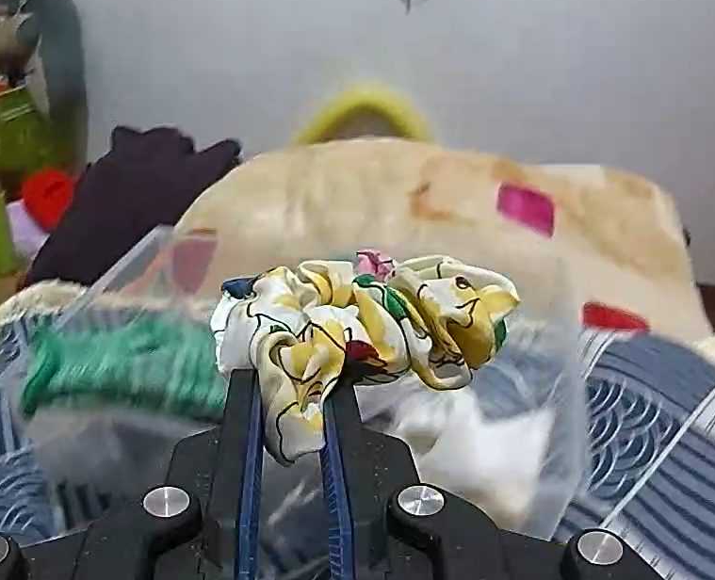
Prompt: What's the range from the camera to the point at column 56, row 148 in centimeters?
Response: 161.6 centimetres

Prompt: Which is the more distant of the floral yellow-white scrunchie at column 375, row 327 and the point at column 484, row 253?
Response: The point at column 484, row 253

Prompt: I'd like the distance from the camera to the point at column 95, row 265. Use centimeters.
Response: 73.7 centimetres

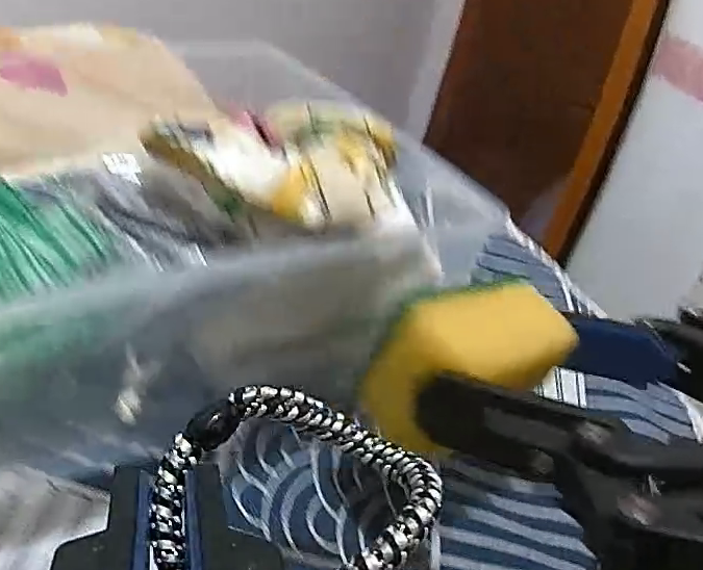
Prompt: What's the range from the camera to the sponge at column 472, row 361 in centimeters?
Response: 16.2 centimetres

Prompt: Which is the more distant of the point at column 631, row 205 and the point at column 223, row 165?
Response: The point at column 631, row 205

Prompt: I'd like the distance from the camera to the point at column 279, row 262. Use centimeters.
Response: 15.5 centimetres

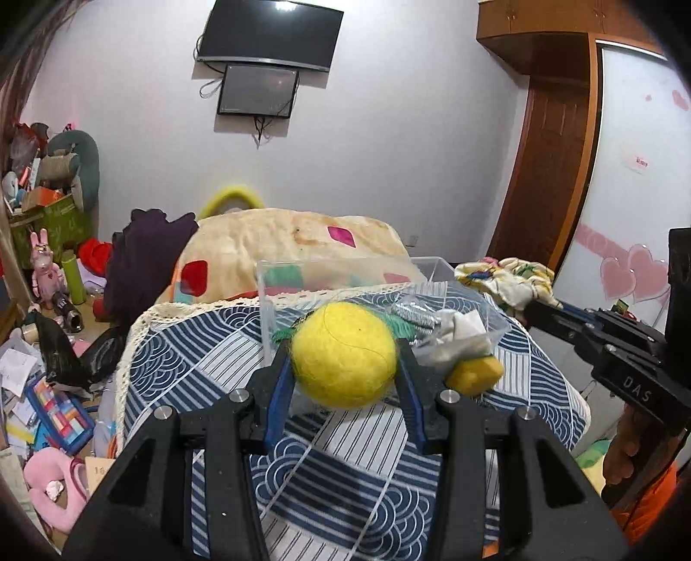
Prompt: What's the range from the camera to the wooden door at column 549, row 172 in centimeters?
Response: 154.7 centimetres

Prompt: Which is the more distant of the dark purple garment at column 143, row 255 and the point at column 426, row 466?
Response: The dark purple garment at column 143, row 255

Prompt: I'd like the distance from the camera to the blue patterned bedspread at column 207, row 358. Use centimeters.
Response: 25.3 centimetres

